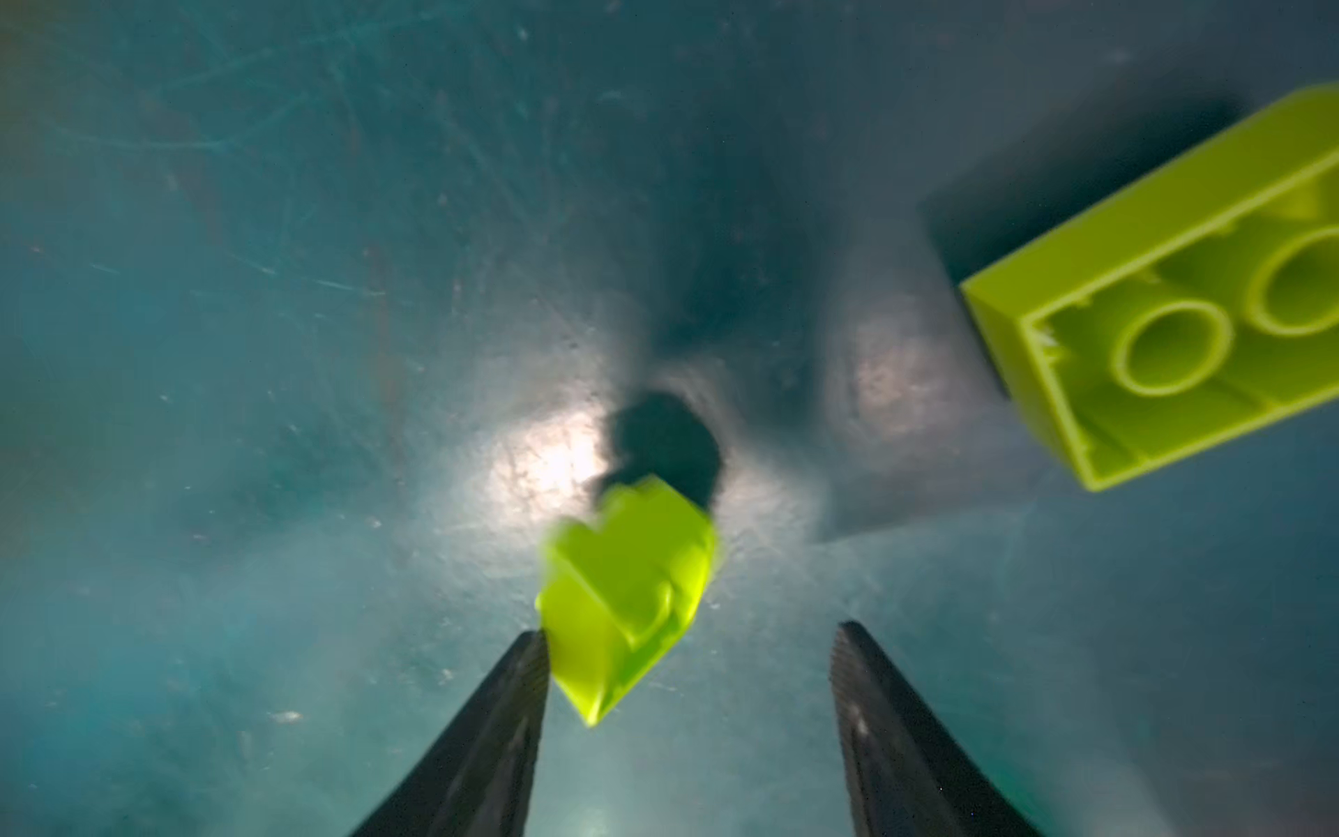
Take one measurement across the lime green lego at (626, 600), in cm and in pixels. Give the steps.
Physical span ≈ 3.2 cm
Opposite edges: (556, 532), (672, 645)
Apparent span = √((672 − 556)² + (645 − 532)²) = 162 px
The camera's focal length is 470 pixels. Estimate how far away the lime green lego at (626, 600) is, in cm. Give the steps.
Distance from the camera = focal length × physical span ÷ apparent span = 470 × 3.2 ÷ 162 = 9.3 cm
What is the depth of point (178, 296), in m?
0.11
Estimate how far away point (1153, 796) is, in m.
0.14
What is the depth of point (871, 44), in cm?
7.3
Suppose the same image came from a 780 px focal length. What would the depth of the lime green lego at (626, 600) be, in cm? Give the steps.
Distance from the camera = focal length × physical span ÷ apparent span = 780 × 3.2 ÷ 162 = 15.4 cm
